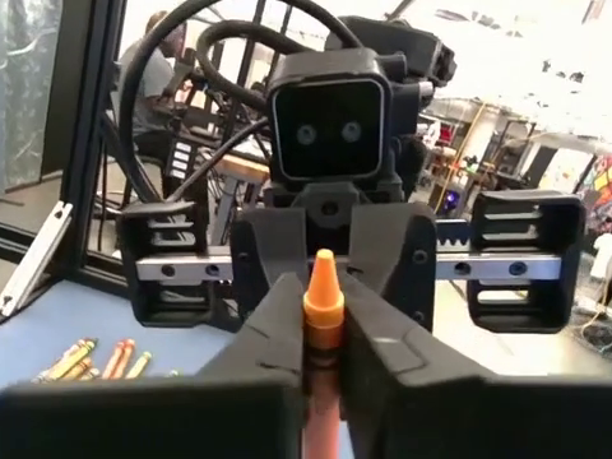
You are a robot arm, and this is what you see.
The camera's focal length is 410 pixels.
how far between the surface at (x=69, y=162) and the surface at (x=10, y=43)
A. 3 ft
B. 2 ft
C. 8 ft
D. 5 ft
C.
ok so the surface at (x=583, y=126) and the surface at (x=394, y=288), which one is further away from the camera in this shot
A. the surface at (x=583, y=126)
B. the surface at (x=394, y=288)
A.
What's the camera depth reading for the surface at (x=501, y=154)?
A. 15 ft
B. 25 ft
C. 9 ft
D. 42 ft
A.
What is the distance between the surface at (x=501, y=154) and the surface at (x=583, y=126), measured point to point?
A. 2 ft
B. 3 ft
B.
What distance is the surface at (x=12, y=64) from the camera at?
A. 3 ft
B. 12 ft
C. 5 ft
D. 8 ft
D.
